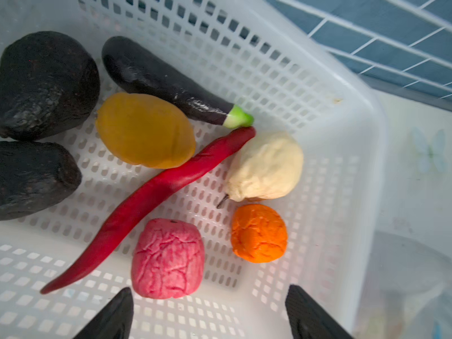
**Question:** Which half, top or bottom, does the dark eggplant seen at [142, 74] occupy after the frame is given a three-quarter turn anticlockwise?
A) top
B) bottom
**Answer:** A) top

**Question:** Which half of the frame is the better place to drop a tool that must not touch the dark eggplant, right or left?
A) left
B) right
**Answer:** B) right

